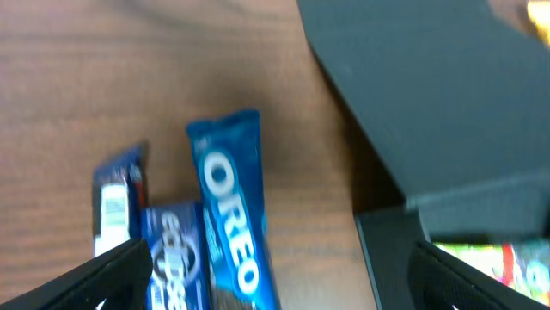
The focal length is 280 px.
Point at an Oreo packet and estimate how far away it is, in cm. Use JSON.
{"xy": [224, 138], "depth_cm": 18.7}
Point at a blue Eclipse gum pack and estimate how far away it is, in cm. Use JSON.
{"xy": [173, 223], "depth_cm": 18.3}
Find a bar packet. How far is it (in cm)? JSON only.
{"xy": [119, 192], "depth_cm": 18.1}
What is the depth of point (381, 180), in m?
0.229
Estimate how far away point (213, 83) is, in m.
0.237
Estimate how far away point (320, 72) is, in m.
0.250
